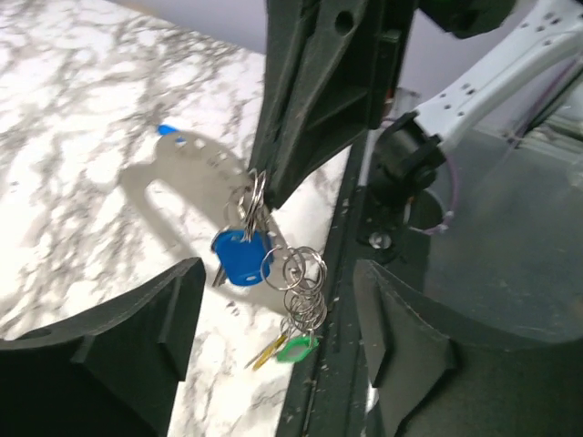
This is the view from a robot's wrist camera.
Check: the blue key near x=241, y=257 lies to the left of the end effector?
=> yes
